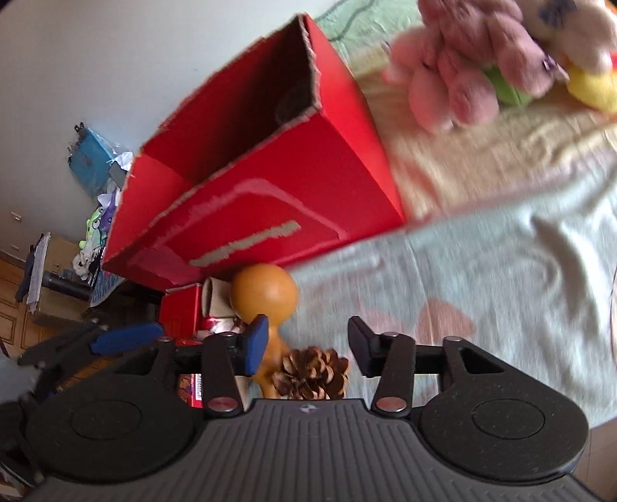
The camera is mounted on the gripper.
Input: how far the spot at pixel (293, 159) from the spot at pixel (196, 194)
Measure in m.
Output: Best guess: 0.062 metres.
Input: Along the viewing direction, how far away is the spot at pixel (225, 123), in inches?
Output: Depth: 12.5 inches.
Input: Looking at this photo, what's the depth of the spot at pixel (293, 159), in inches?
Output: It's 5.6 inches away.
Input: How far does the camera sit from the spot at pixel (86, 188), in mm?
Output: It's about 762 millimetres away.
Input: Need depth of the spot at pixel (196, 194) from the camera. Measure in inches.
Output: The depth is 6.1 inches.
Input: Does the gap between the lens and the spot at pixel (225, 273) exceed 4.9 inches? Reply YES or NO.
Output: YES
